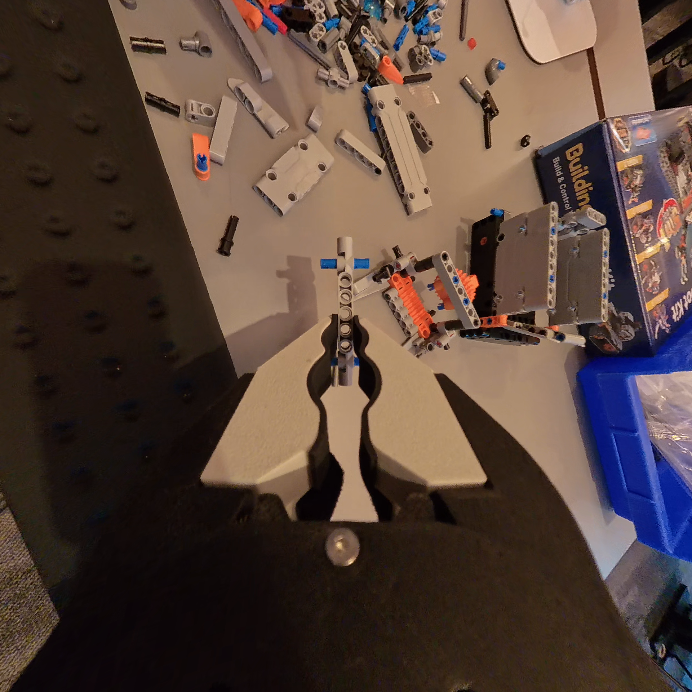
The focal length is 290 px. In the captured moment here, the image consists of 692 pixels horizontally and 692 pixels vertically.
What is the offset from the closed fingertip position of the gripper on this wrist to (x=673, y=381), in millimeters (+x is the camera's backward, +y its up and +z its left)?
(-161, -53, -353)

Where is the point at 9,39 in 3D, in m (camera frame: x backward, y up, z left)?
(-0.120, 0.127, 0.139)

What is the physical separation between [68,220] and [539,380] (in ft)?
1.223

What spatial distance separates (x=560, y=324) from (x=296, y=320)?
8.56 inches

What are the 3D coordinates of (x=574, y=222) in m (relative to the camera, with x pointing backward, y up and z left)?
(-0.203, 0.086, -0.160)

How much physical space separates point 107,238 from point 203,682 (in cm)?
16.1

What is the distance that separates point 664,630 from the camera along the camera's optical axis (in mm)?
1846

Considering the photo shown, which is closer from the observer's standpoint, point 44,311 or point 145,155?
point 44,311

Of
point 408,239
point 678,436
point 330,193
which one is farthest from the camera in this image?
point 678,436

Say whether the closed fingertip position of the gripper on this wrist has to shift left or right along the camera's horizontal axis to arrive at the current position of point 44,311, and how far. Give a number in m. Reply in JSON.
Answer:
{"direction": "left", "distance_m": 0.128}

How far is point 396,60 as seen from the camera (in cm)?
22.6

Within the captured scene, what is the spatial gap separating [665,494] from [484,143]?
440mm

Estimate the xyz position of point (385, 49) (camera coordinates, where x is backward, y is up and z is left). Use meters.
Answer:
(-0.220, 0.224, -0.030)

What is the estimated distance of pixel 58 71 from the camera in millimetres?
126

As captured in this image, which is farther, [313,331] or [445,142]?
[445,142]

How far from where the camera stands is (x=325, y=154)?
0.635ft

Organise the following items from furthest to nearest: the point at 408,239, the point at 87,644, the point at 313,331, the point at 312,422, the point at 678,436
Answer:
the point at 678,436 > the point at 408,239 > the point at 313,331 > the point at 312,422 > the point at 87,644

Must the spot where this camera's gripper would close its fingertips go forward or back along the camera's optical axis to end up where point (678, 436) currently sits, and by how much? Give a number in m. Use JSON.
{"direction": "forward", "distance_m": 0.158}

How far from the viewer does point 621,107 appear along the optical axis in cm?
38.9

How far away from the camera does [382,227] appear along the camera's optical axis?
0.221 m

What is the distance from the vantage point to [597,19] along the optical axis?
0.368m

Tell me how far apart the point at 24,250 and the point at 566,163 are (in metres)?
0.403

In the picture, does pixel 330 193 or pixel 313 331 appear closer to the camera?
pixel 313 331

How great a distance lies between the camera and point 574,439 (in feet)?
1.051

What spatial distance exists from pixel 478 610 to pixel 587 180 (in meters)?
0.363

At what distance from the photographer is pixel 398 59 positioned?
0.226 m

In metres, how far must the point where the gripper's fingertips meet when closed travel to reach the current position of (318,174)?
0.107
